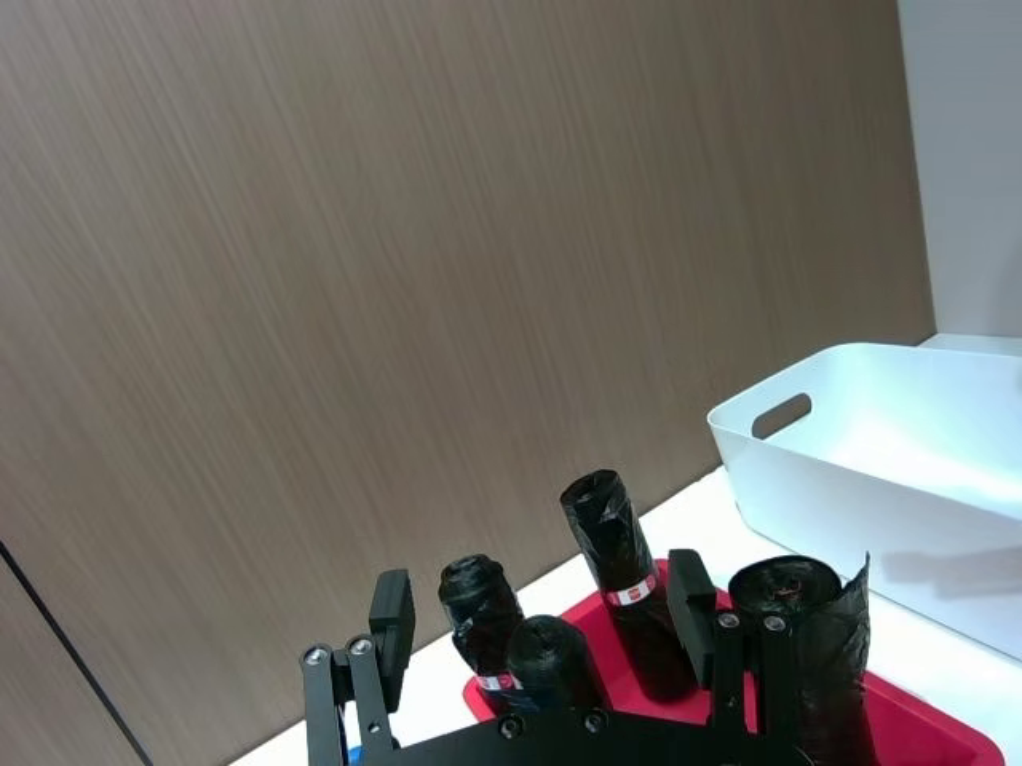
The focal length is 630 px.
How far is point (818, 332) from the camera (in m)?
0.75
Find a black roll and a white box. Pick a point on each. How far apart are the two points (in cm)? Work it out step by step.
Black roll: at (554, 671), depth: about 27.8 cm
White box: at (818, 493), depth: about 47.1 cm
Difference in the image plane: about 21.5 cm
Depth difference = 47.1 - 27.8 = 19.3 cm
Distance = sqrt(difference in the image plane^2 + depth difference^2) = sqrt(21.5^2 + 19.3^2) = 28.9 cm
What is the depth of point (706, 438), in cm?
69.6
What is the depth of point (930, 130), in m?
0.74
